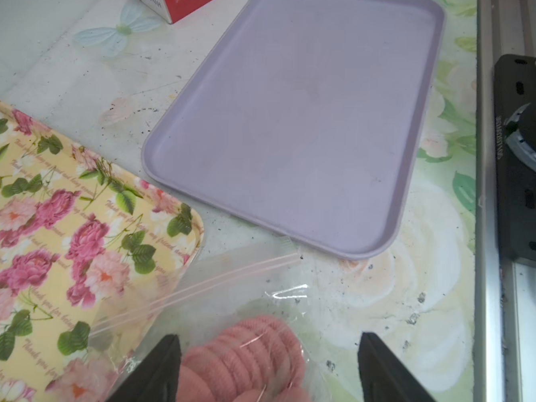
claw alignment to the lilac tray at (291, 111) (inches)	right by 0.7; up by 1.6
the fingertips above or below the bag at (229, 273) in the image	below
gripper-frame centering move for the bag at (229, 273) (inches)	left by 1.2; down by 1.9
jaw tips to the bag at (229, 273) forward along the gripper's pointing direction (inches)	3.6
